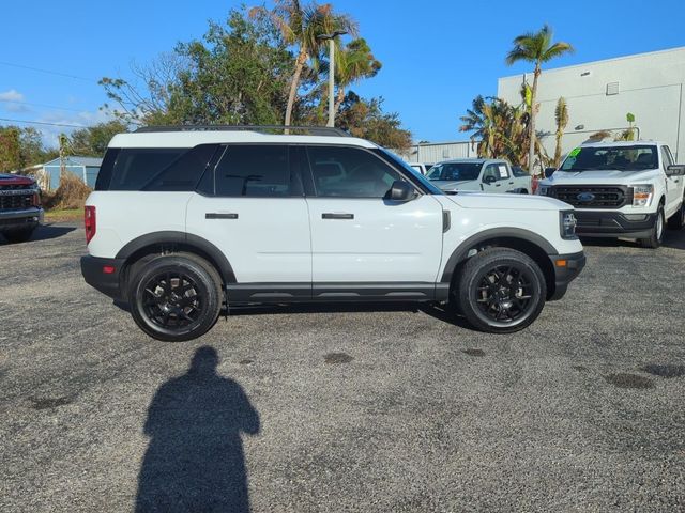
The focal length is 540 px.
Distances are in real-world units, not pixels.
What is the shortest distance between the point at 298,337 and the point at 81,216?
712 inches

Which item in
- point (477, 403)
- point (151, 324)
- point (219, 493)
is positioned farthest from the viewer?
point (151, 324)

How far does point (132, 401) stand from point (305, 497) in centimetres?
171

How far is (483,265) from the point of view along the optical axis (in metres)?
5.00

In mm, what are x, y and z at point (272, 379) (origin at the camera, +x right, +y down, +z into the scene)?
(-527, 929, 4074)

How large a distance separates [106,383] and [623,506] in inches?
136

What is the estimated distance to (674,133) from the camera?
30.1m

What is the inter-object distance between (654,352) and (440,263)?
1.94 metres

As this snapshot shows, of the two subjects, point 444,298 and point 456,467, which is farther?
point 444,298

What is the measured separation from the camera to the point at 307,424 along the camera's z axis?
11.0 ft

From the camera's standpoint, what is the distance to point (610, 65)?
32.1 m

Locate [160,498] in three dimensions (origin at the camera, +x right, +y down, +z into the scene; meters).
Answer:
(-0.88, 1.17, 2.62)

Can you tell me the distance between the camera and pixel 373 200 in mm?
4945

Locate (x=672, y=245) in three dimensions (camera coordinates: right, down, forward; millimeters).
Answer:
(6639, -226, 10906)

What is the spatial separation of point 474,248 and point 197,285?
2.63 m

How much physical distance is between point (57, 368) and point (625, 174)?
9.68 meters

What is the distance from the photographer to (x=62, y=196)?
23641 millimetres

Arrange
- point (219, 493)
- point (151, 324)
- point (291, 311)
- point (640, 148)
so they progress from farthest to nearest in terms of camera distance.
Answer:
1. point (640, 148)
2. point (291, 311)
3. point (151, 324)
4. point (219, 493)

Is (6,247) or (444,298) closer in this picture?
(444,298)

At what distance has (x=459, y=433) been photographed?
3219 mm

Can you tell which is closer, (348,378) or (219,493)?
(219,493)

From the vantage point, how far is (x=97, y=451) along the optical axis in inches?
121

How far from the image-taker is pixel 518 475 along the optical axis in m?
2.78
